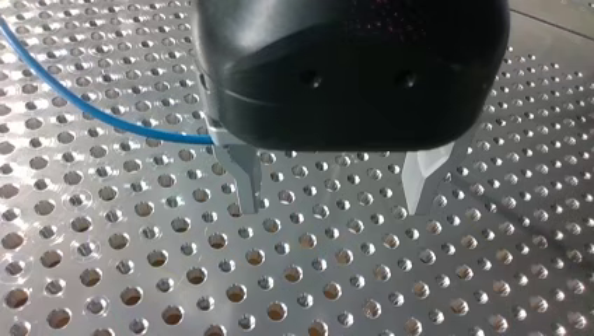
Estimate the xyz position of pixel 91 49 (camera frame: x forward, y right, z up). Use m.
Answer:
(0.268, -0.132, 0.082)

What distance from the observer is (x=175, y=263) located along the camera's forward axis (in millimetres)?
193

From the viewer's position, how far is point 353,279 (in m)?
0.206

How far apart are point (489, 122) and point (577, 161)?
63mm

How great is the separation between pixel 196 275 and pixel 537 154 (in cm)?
23.0

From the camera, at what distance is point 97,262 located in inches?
7.41

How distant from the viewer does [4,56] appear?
255 millimetres

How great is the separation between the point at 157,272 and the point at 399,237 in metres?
0.120

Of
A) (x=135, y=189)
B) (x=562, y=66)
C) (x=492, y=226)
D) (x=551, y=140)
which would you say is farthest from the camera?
(x=562, y=66)

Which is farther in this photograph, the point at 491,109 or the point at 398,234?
the point at 491,109

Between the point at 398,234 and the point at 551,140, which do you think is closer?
the point at 398,234

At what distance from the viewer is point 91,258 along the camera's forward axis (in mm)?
189

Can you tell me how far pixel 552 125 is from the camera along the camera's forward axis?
1.015 feet

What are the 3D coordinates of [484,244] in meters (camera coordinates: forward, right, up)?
(0.229, 0.098, -0.034)

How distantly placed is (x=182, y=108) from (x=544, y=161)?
0.763 ft

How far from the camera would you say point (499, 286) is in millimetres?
217

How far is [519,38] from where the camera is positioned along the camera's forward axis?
1.222 ft

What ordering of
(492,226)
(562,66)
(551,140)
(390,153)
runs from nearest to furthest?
(492,226), (390,153), (551,140), (562,66)

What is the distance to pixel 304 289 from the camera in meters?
0.195

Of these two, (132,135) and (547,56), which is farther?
(547,56)

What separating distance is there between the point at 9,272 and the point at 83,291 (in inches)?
1.33

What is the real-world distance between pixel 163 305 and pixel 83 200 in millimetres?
68

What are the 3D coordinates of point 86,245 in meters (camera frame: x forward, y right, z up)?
(0.194, -0.098, -0.029)
